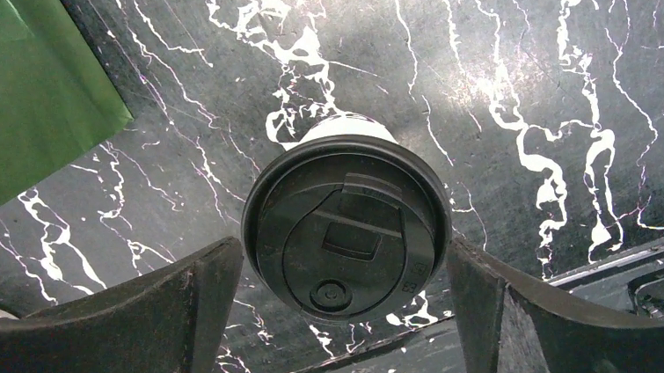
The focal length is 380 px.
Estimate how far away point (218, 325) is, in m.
0.127
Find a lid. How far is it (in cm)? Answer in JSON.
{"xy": [346, 224], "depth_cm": 14.4}
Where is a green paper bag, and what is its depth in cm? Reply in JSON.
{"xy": [56, 106], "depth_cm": 18.5}
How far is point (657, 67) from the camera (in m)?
0.242
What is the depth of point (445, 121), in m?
0.254
